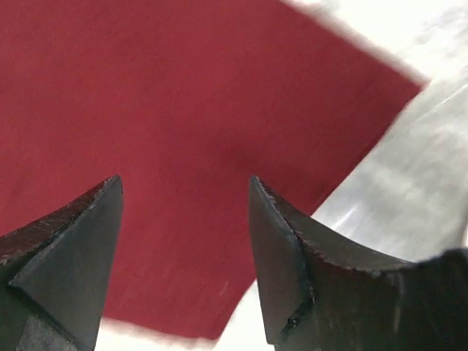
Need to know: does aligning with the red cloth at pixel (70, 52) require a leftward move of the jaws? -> yes
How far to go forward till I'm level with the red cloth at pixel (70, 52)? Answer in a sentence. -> The gripper's remaining advance to be level with the red cloth at pixel (70, 52) is 81 millimetres.
